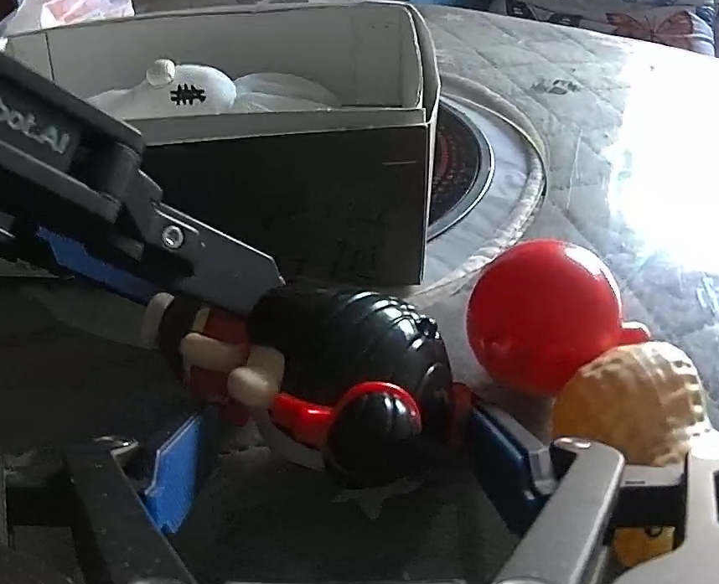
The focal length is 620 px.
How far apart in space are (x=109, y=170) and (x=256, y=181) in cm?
11.0

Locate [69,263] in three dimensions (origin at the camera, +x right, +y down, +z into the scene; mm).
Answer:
(-89, -8, 177)

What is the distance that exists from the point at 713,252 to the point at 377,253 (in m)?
0.16

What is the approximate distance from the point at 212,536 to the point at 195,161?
126 millimetres

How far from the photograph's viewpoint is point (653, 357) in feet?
0.52

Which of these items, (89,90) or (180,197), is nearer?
(180,197)

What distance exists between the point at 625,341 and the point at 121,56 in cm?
35.1

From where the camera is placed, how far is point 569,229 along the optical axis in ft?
0.91

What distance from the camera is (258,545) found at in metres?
0.16

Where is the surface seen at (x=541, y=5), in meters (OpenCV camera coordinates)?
(0.473, -0.729, 1.433)

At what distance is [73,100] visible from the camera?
0.331ft

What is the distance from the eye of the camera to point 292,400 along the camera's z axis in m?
0.15

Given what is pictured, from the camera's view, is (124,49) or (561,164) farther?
(124,49)

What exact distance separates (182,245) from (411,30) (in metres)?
0.23

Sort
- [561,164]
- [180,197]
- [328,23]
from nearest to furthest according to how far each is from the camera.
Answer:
[180,197] → [561,164] → [328,23]

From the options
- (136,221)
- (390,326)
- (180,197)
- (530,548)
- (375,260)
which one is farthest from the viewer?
(375,260)

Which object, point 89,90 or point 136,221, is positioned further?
point 89,90

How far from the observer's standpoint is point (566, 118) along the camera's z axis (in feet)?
1.21

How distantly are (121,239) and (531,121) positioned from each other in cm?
30.0

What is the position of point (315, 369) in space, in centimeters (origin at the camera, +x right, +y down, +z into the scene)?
(-1.0, 1.8, 14.9)

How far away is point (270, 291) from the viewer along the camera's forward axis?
0.549ft

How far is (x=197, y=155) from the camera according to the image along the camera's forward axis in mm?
210

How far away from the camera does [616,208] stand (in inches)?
11.36
